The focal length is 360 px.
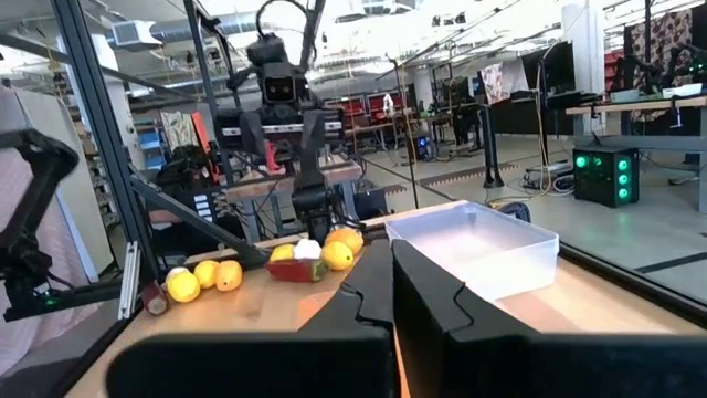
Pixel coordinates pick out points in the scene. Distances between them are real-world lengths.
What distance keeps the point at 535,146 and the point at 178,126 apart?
4.327 metres

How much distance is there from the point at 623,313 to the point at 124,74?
5291mm

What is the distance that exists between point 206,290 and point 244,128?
36.7 centimetres

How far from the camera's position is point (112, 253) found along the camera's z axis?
3688mm

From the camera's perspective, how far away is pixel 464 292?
7.1cm

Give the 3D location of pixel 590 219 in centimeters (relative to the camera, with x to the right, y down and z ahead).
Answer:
(194.2, 17.1, 290.2)

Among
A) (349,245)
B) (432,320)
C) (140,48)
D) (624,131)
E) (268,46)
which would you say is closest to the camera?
(432,320)

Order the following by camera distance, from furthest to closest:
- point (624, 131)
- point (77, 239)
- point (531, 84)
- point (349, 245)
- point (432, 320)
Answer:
point (531, 84)
point (624, 131)
point (77, 239)
point (349, 245)
point (432, 320)

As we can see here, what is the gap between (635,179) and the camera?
304.3 cm

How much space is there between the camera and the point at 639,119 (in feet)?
10.706

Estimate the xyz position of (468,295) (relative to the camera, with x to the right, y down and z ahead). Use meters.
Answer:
(0.023, 0.019, 0.070)

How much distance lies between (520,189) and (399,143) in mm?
1879

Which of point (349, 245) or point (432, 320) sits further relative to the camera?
point (349, 245)

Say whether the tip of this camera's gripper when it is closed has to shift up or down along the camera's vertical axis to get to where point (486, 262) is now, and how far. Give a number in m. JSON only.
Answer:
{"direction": "down", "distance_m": 0.066}

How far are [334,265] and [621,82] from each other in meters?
3.760

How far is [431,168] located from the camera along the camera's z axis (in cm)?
491.2

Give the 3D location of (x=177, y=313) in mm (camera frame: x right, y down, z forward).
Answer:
(-306, 200, 618)

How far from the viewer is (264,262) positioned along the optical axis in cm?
76.9

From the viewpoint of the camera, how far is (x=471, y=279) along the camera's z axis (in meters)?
0.471

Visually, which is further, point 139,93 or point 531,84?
point 139,93

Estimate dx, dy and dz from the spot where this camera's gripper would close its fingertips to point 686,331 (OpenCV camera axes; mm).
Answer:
(336, 119, 259)

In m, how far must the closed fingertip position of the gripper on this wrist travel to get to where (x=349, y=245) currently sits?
0.595

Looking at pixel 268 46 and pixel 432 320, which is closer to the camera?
pixel 432 320

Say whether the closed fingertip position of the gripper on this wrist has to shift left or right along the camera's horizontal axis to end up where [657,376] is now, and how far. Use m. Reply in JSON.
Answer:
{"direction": "right", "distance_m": 0.019}

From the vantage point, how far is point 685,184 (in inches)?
130.70

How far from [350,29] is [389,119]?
4.345ft

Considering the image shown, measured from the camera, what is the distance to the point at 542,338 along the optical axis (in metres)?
0.035
